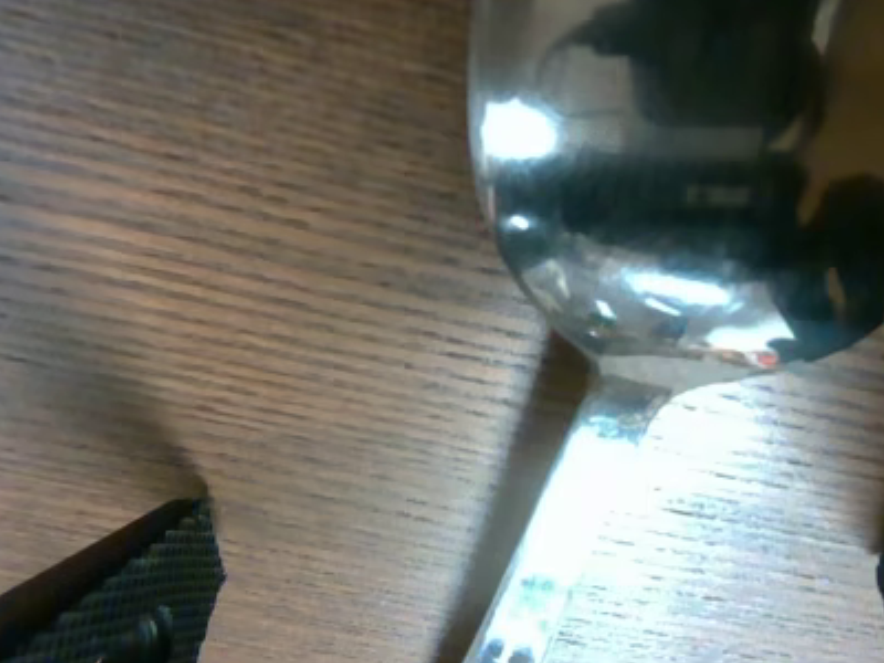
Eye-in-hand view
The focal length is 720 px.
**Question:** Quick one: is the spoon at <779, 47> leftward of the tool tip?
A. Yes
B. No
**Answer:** B. No

